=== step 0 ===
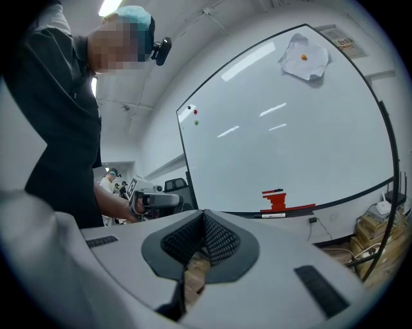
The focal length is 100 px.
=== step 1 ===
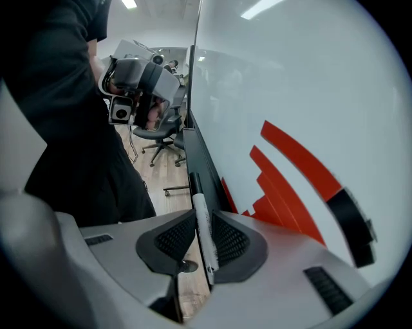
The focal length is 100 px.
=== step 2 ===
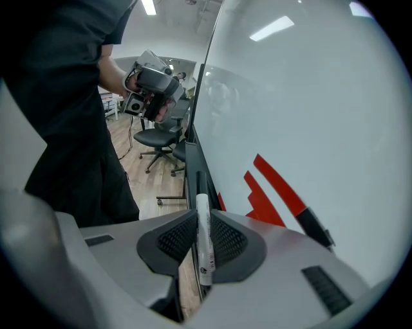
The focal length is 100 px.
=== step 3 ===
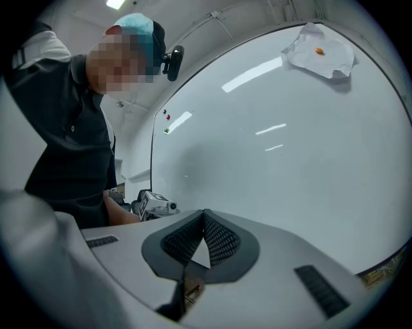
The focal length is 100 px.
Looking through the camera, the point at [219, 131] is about 28.8 centimeters away.
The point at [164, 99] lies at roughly 154.4 centimeters from the camera.
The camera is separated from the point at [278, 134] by 18.9 centimeters.
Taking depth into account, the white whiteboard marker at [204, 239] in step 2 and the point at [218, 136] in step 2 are 17.1 centimeters apart.
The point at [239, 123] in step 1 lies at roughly 9.9 centimeters from the camera.
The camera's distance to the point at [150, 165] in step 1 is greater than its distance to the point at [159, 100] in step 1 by 110.6 centimeters.
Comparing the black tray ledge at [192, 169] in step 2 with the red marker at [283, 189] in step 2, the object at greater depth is the black tray ledge.
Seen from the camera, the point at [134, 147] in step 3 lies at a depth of 231.8 centimeters.
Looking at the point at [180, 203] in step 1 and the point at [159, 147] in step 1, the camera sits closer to the point at [180, 203] in step 1.
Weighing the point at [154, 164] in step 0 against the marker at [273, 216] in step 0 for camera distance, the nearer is the marker at [273, 216] in step 0.
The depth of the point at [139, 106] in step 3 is 178.2 centimeters.
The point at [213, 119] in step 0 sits 55.8 centimeters from the camera.
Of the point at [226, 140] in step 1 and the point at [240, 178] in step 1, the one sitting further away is the point at [226, 140] in step 1.
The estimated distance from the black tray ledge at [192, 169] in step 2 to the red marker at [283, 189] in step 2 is 19.1 centimeters.
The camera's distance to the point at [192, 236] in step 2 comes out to 9.2 centimeters.
